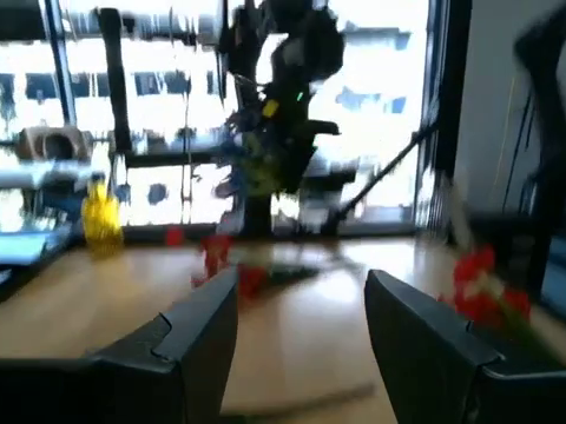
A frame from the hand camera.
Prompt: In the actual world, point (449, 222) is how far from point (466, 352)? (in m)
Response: Approx. 0.708 m

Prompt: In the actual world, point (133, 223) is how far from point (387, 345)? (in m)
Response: Approx. 0.767 m

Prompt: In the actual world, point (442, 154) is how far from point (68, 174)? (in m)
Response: Approx. 1.772 m

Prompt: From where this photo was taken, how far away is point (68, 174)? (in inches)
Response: Approx. 72.9 in

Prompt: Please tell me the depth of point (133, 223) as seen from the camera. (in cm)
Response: Approx. 78.4 cm

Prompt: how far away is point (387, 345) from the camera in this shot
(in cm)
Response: Approx. 9.5 cm

